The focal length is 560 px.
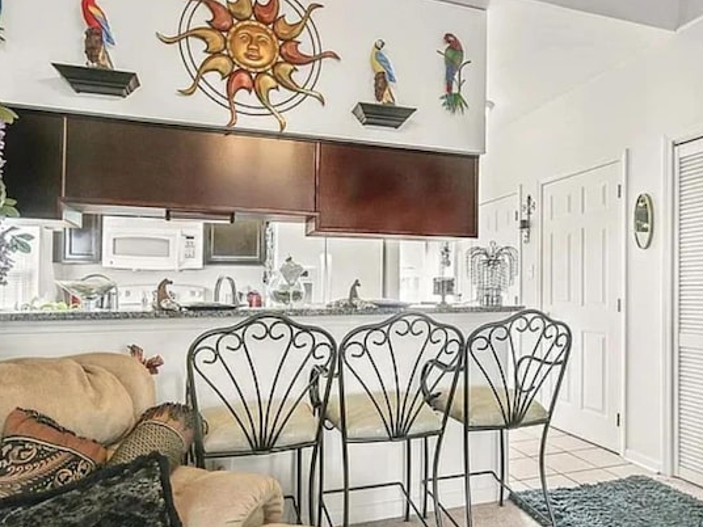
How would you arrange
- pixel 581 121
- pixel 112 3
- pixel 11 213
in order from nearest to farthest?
pixel 11 213, pixel 112 3, pixel 581 121

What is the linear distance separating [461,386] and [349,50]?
186 centimetres

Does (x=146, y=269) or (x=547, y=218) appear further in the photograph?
(x=547, y=218)

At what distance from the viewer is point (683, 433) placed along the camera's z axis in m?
3.25

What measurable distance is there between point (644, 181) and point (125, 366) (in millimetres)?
3302

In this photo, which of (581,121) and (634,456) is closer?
(634,456)

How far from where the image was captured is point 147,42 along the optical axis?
2.70 m

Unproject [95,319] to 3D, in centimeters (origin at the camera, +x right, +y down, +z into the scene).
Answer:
(-109, 24, 240)

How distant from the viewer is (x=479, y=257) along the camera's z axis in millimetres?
3333

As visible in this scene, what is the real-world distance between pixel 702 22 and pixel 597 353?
88.3 inches

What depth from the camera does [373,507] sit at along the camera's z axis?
278 centimetres

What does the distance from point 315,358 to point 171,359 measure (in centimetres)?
65

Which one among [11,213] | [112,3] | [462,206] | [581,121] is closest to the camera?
[11,213]

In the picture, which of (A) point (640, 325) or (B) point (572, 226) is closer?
(A) point (640, 325)

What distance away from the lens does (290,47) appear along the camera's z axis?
9.44 ft

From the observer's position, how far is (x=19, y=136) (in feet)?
8.38

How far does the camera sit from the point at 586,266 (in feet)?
13.7

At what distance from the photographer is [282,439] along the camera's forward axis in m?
2.12

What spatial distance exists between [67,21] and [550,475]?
356 cm

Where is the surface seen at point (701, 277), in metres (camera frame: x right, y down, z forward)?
(2.05, 0.08, 3.17)

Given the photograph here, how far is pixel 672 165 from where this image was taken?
11.1 ft

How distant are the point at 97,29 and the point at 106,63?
0.51 ft

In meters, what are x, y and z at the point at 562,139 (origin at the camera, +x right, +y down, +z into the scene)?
(1.72, -1.01, 4.49)
